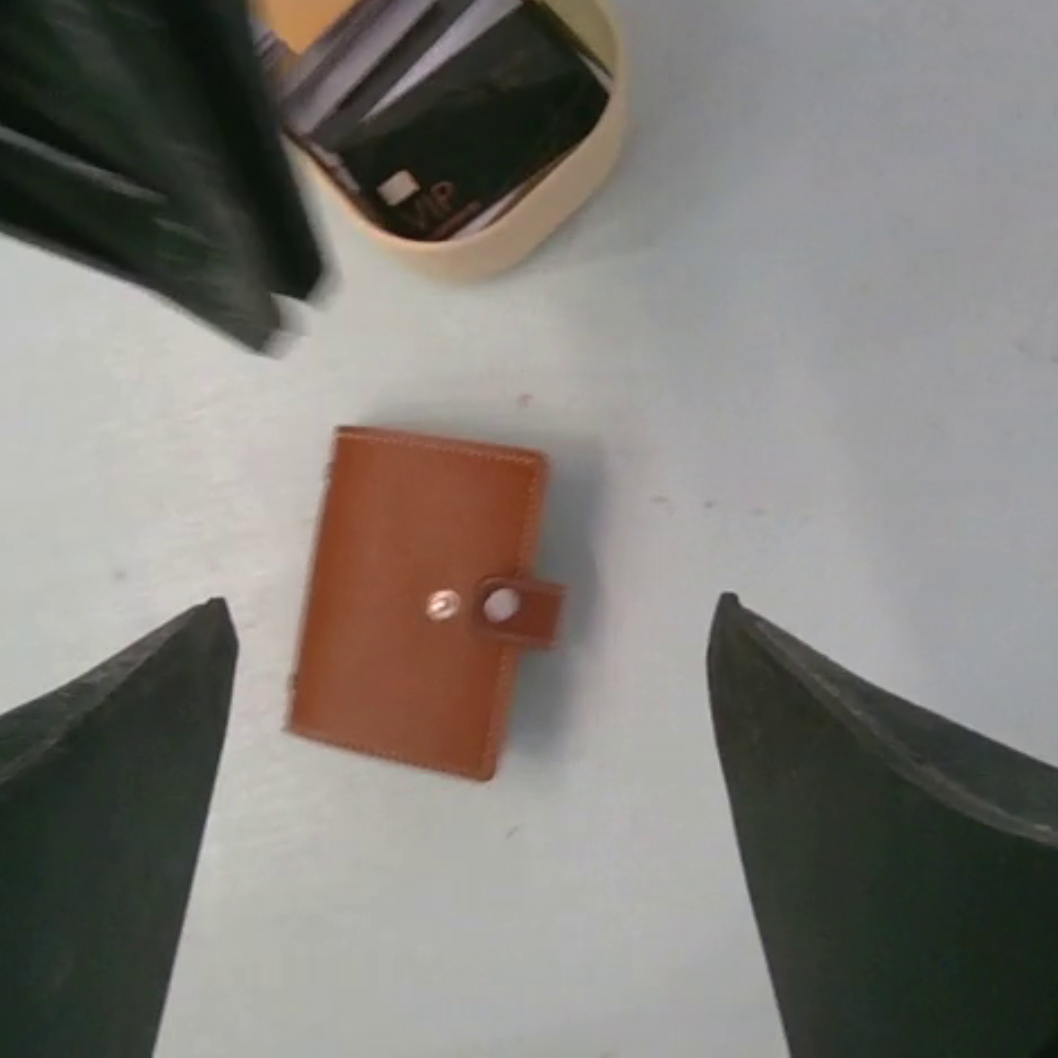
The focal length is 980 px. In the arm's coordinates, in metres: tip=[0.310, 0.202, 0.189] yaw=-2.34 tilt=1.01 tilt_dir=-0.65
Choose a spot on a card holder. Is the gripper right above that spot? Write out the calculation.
Card holder: at (431, 607)
Going straight down, the gripper lands at: (561, 623)
Gap right in the picture ≈ -0.040 m
Gap up in the picture ≈ 0.004 m
Picture right, in the arm's axes = (cos(yaw), sin(yaw)) = (cos(-2.34), sin(-2.34)) = (-0.696, -0.718)
Picture up, in the arm's axes = (-sin(yaw), cos(yaw)) = (0.718, -0.696)
Move = gap right × picture right + gap up × picture up = -0.040 × (-0.696, -0.718) + 0.004 × (0.718, -0.696) = (0.031, 0.026) m
Target = tip + move = (0.310, 0.202) + (0.031, 0.026) = (0.341, 0.228) m
Length of the move = √(0.031² + 0.026²) = 0.040 m
Lined up (within 0.02 m)? 0.040 ≥ 0.02, so no
